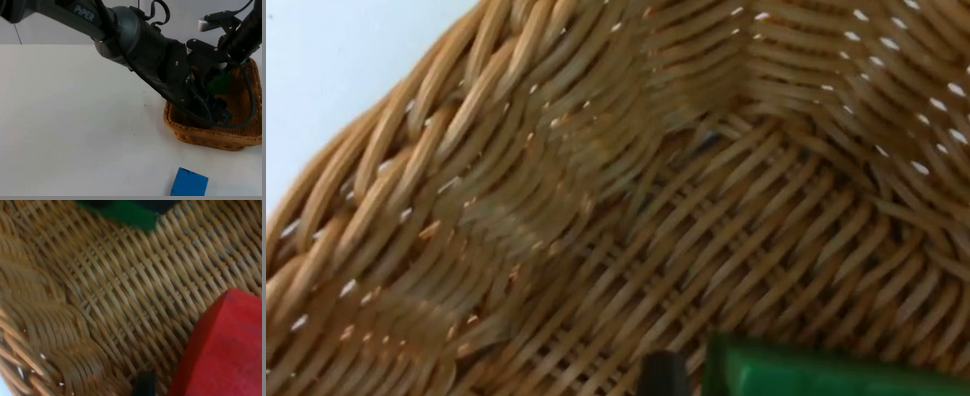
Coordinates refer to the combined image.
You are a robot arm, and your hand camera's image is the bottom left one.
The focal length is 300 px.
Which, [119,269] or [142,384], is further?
[119,269]

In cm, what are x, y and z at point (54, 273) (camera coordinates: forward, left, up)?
(17.4, 4.4, 1.4)

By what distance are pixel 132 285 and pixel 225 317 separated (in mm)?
70

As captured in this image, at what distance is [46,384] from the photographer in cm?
10.6

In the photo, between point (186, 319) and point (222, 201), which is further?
point (222, 201)

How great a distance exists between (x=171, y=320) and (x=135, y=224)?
0.059 meters

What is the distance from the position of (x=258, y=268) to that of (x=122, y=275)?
0.078 metres

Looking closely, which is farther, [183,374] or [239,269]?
[239,269]

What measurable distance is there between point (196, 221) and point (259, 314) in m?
0.089

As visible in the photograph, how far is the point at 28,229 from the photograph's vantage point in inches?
7.17

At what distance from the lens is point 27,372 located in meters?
0.107

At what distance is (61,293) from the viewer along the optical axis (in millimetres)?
169

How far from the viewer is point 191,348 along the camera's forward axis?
0.136 m

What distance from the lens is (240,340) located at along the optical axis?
111 millimetres

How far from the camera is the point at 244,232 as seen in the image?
7.15 inches

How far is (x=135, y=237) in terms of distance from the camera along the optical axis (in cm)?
18.2

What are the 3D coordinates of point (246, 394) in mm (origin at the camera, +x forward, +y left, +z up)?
(105, -40, -34)

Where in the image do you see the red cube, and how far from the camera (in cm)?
[235, 368], 10.8 cm
